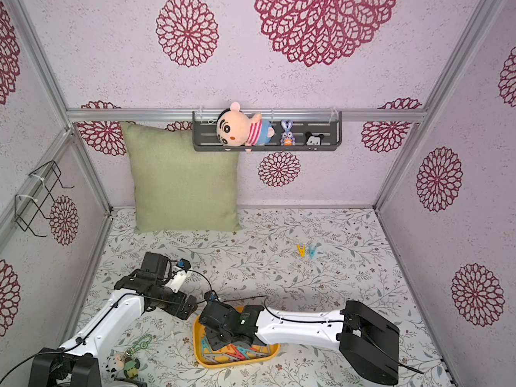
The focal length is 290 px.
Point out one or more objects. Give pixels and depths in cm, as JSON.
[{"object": "green cushion pillow", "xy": [186, 180], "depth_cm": 100.0}, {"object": "grey clothespin", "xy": [210, 356], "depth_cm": 83.6}, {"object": "plush keychain with green ring", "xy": [124, 361], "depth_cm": 82.5}]
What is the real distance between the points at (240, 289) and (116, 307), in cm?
51.8
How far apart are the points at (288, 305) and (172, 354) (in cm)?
40.3
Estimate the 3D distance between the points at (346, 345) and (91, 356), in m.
0.398
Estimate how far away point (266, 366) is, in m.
0.832
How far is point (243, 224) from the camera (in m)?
1.186
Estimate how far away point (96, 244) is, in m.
1.179
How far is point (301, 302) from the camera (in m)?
0.966
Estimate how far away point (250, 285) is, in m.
1.007
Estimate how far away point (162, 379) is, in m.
0.810
